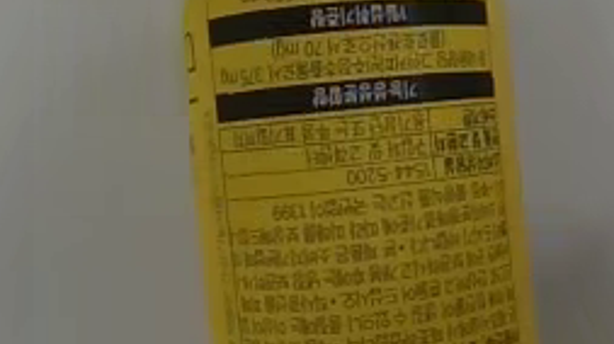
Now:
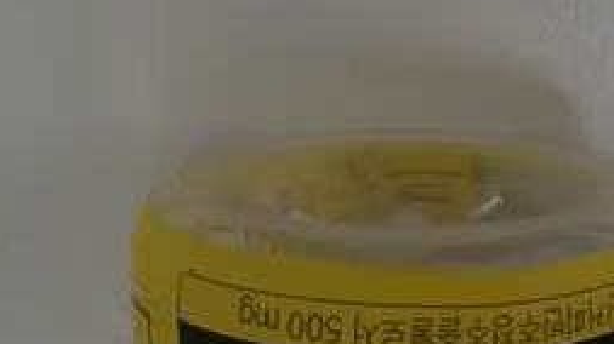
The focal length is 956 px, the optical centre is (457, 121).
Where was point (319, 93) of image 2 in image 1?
out of view
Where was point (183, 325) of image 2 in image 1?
[210, 22]
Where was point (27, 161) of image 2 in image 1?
[102, 56]
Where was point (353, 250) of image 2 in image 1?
out of view
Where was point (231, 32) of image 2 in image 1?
out of view
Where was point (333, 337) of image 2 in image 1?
out of view
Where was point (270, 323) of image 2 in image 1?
out of view
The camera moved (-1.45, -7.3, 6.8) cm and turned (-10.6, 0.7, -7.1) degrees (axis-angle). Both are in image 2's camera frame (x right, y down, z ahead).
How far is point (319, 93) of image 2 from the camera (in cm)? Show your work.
In image 1: out of view, so can't triangulate
Estimated depth ~ 14.4 cm
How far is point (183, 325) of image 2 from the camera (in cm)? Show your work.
In image 1: (210, 22)
Lens distortion: small
With the camera's turn undone = (210, 22) rotated by (10.6, -0.7, 7.1) degrees = (213, -195)
Disparity in y = -195 - 325 = -520 px
Pixels from centre = -195 - 121 = -316 px
Depth = (focal length * move down - pixels from centre * move ahead) / disparity = (956 * (-7.3) - (-316) * 6.8) / (-520) = (-6978.8 - (-2148.8)) / (-520) = -4830 / (-520) = 9.3 cm
